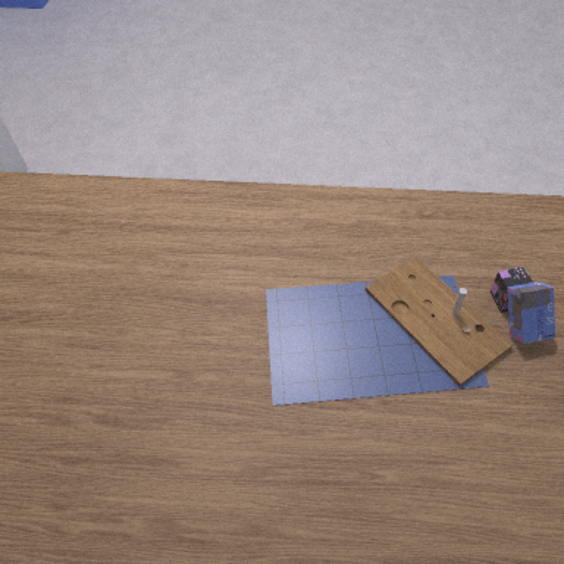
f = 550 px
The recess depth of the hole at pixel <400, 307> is 0.3 in.
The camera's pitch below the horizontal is 52 deg.
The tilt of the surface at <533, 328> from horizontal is 51 deg.
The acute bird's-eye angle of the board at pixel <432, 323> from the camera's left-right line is 56 deg.
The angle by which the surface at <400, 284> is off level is 1 deg.
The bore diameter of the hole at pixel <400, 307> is 1.1 in.
